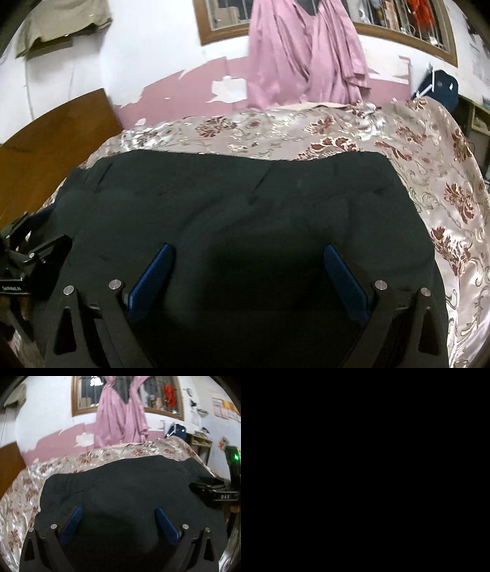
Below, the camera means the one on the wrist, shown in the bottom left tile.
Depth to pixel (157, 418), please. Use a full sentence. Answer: The distance between the lens and pixel (157, 418) is 103.3 centimetres.
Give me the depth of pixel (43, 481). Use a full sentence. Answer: The depth of pixel (43, 481) is 55.7 centimetres.
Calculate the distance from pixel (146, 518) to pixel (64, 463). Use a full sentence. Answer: The segment joining pixel (146, 518) and pixel (64, 463) has a length of 80.1 centimetres.
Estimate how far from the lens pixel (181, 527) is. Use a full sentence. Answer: The depth of pixel (181, 527) is 6.3 centimetres.
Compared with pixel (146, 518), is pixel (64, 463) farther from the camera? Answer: yes
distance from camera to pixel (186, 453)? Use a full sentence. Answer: Relative to the camera, pixel (186, 453) sits at a depth of 80.8 centimetres.
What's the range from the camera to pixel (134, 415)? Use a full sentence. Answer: In camera coordinates, pixel (134, 415) has a depth of 91.0 centimetres.
